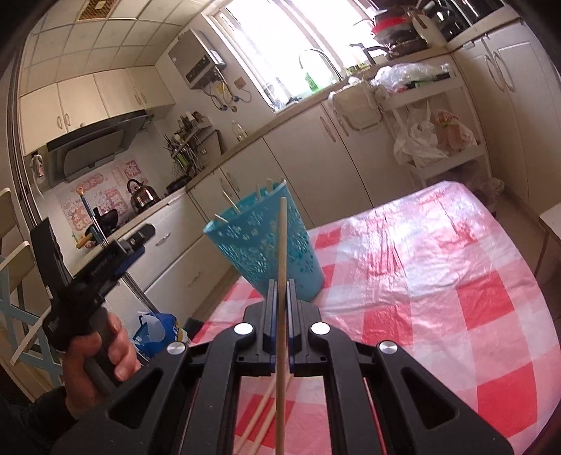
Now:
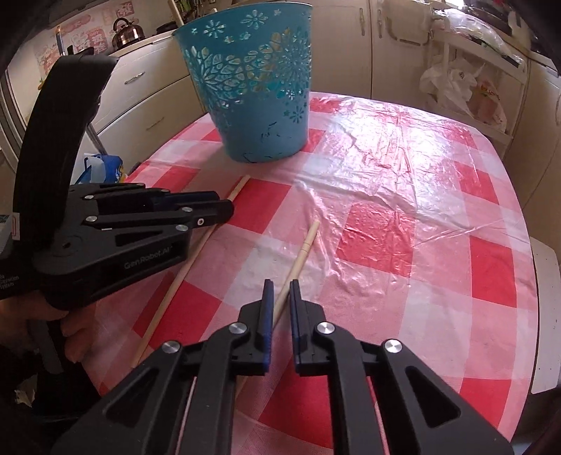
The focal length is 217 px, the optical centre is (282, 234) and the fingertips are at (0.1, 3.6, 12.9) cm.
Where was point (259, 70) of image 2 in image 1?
[273, 251]
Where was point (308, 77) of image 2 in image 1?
[306, 237]
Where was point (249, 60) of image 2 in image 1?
[264, 247]
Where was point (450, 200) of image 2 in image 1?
[434, 270]
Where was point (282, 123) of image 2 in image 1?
[301, 277]
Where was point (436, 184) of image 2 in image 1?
[421, 265]
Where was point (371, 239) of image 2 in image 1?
[382, 332]
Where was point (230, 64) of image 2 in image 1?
[253, 253]
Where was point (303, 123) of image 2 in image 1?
[316, 269]
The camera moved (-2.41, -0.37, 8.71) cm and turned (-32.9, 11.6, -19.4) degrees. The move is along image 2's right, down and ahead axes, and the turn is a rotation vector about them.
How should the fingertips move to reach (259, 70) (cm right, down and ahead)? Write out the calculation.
In image 1: (273, 251)
Lens distortion: too large to triangulate
Depth by eye ≈ 13.3 cm
Right of the camera ≈ -1.7 cm
Down from the camera ≈ -12.9 cm
Offset = (right, down, depth) - fingertips = (-1.7, -12.9, 13.3) - (0.1, 3.6, 12.9) = (-1.8, -16.5, 0.4) cm
Between the fingers? no
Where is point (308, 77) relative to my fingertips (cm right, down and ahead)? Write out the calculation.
In image 1: (306, 237)
Lens distortion: too large to triangulate
Depth by eye ≈ 16.7 cm
Right of the camera ≈ 2.6 cm
Down from the camera ≈ -15.1 cm
Offset = (right, down, depth) - fingertips = (2.6, -15.1, 16.7) - (0.1, 3.6, 12.9) = (2.5, -18.7, 3.8) cm
Between the fingers? no
